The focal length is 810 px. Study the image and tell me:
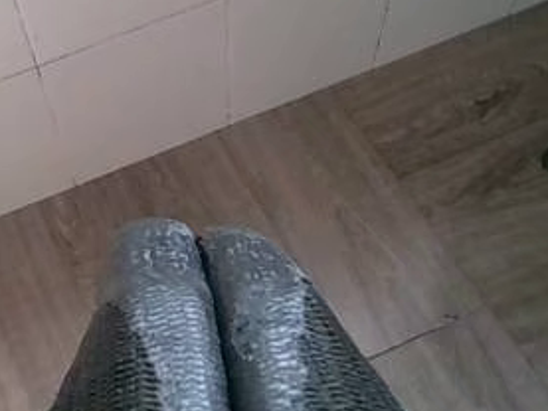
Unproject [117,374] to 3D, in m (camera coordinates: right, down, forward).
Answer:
(-0.013, 0.014, 0.064)

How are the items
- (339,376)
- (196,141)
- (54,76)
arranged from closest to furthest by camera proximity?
1. (339,376)
2. (54,76)
3. (196,141)

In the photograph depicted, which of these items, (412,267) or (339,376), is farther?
(412,267)

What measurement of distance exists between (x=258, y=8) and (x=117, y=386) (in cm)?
77.4

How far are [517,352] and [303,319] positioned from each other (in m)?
0.809

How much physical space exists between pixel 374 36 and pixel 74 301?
46.2 centimetres

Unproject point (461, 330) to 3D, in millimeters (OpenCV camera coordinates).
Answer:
(183, 125, 843)

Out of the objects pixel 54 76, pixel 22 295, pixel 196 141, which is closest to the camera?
pixel 54 76

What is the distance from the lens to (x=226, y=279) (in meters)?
0.078

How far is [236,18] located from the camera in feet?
2.627

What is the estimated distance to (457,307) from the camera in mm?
857

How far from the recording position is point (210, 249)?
0.085 meters

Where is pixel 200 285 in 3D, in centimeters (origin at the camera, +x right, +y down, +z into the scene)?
(-0.7, 0.8, 7.7)

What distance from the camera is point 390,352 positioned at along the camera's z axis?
824 millimetres

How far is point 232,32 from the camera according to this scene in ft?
2.678

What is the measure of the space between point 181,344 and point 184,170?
86.3 centimetres

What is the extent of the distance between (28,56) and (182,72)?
0.605 feet

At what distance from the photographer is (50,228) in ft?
2.869

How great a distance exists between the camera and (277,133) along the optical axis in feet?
3.134

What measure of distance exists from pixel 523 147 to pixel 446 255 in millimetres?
175

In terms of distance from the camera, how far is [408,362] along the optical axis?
819 mm

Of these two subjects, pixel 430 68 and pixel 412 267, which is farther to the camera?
pixel 430 68

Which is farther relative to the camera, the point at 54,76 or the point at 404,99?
the point at 404,99
